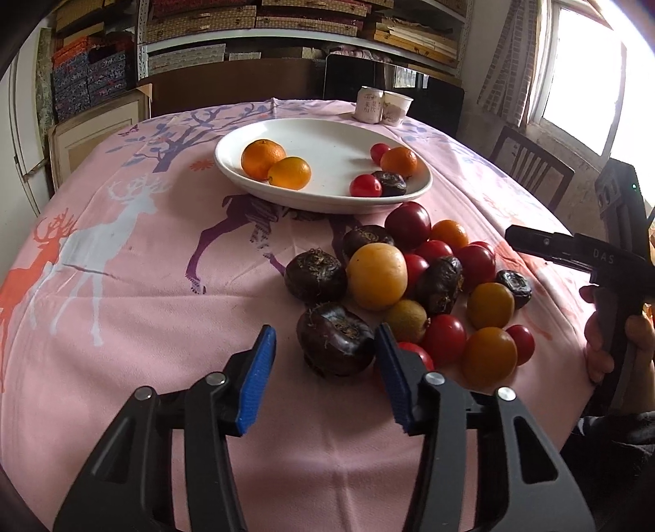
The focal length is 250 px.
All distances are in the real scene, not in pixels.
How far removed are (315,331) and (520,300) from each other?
0.576 feet

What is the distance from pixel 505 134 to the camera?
0.71 metres

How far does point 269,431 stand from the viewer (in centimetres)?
10.3

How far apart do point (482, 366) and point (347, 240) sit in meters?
0.13

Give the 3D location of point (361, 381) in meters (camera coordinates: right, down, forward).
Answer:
(0.020, 0.061, 0.128)

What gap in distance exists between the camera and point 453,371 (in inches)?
5.15

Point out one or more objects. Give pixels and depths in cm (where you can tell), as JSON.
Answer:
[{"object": "white oval ceramic plate", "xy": [328, 139], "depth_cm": 35.6}, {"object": "dark brown water chestnut", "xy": [335, 339]}]

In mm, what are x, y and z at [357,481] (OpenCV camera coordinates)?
(15, 96, 84)

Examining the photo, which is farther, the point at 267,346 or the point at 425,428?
the point at 267,346

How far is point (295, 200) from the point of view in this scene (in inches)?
7.62

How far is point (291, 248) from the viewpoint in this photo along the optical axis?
0.647 ft

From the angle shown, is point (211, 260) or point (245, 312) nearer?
point (245, 312)

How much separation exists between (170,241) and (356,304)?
16.0 cm

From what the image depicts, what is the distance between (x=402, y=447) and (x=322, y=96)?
1.40 meters

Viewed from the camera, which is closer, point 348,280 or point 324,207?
point 348,280

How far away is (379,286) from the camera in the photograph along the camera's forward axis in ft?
0.46

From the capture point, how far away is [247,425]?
6.6cm

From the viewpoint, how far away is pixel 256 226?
209mm
